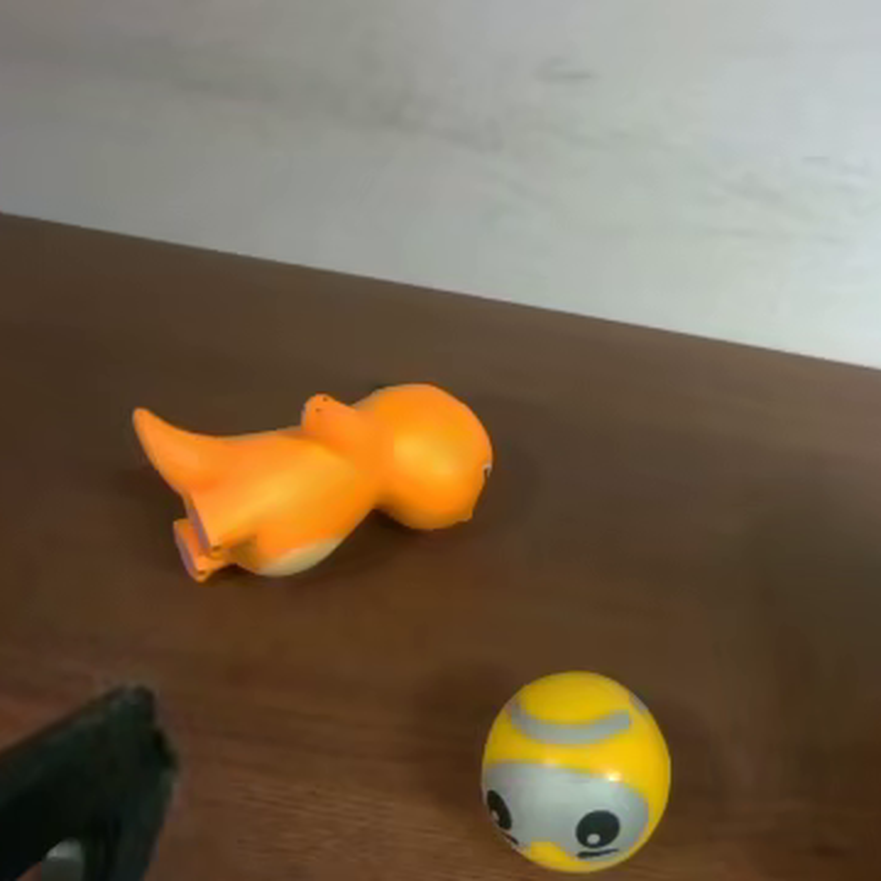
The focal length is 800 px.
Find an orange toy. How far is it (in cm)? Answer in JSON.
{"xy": [282, 488], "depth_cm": 30.6}
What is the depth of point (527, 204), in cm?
59.0
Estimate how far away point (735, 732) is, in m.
0.305
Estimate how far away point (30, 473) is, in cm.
36.9
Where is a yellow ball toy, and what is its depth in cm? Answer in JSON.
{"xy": [576, 769], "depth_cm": 22.5}
